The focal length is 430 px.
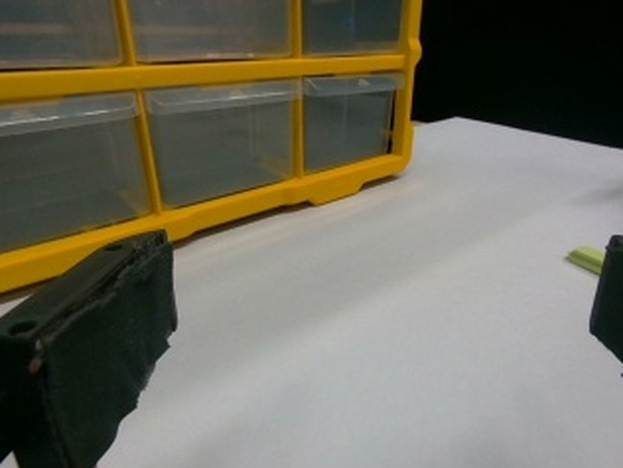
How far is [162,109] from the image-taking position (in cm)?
27.2

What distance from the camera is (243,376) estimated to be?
0.655 ft

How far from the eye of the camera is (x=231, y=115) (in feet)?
1.02

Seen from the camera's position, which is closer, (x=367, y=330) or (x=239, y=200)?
(x=367, y=330)

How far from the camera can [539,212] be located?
0.36 metres

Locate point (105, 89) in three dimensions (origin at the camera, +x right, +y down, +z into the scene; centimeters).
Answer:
(-11.6, -8.2, 25.0)

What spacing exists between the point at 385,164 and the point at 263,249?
17.1 centimetres

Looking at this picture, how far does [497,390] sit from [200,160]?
0.24 meters

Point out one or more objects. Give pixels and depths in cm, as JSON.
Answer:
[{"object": "stick", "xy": [586, 257], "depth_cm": 27.5}, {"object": "cabinet", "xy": [221, 79], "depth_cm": 29.1}]

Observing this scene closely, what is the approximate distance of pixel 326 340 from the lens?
8.68 inches

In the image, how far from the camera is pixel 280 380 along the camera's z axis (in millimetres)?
197

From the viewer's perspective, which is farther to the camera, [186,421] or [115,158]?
[115,158]

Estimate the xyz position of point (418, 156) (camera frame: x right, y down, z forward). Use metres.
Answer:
(0.132, -0.094, 0.515)

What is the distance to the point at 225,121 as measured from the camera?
1.020 feet

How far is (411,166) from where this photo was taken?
0.48 m

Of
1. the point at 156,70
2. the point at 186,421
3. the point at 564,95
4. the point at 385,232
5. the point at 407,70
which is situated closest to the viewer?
the point at 186,421

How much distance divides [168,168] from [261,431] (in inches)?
7.55

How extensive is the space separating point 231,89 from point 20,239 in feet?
0.52
